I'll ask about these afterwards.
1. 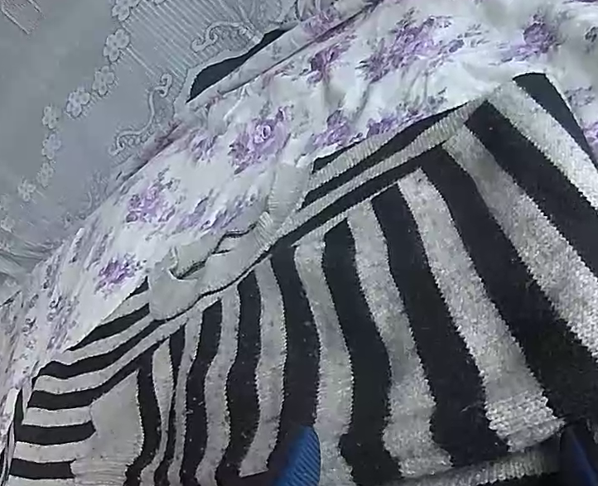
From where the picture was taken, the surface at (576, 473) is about 8 centimeters away.
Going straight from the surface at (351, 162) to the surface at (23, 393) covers 34 centimeters.
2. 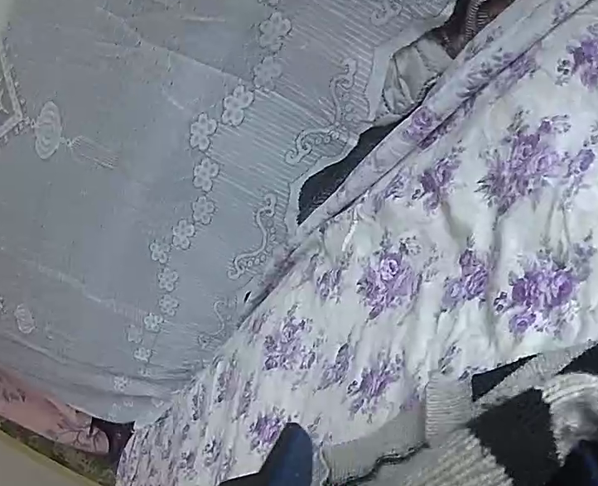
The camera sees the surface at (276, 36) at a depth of 56 centimeters.
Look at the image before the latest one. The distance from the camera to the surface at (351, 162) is 28 centimeters.
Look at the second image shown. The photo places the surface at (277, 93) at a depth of 62 centimeters.
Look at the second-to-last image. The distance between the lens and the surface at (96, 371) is 35 centimeters.
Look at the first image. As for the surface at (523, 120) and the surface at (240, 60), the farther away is the surface at (240, 60).
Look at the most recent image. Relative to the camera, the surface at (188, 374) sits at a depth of 100 centimeters.
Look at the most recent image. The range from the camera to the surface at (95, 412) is 119 centimeters.
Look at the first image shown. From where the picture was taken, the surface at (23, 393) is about 39 centimeters away.
